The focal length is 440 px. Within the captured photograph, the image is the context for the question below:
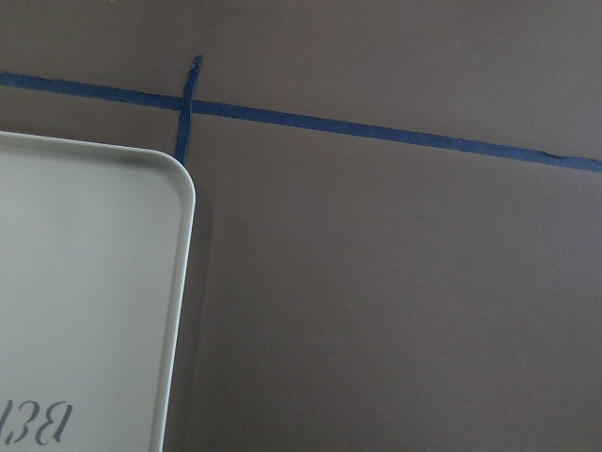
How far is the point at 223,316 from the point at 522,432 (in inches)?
9.91

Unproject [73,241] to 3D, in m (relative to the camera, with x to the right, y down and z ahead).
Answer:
(-0.161, 0.009, 0.310)

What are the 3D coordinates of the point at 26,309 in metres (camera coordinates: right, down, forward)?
(-0.191, 0.056, 0.303)

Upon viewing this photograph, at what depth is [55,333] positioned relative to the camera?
30.4 centimetres

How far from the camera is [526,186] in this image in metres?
0.357

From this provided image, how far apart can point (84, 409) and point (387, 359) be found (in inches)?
8.67

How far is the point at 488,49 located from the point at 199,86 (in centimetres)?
23.7

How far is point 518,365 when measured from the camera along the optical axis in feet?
1.138

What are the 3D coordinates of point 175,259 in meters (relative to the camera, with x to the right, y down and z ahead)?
(-0.091, 0.022, 0.316)

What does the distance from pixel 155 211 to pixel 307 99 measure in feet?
0.467

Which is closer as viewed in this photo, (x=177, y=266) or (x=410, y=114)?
(x=177, y=266)

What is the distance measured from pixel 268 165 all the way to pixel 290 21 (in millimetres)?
115

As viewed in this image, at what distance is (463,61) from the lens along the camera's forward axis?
0.357 meters

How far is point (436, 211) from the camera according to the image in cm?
34.7

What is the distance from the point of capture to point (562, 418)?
0.348 metres

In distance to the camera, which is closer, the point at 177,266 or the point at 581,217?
the point at 177,266

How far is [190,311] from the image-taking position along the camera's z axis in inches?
12.55

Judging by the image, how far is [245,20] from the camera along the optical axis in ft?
1.107

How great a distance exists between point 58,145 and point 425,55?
287 millimetres

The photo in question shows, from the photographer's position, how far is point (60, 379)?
303 mm
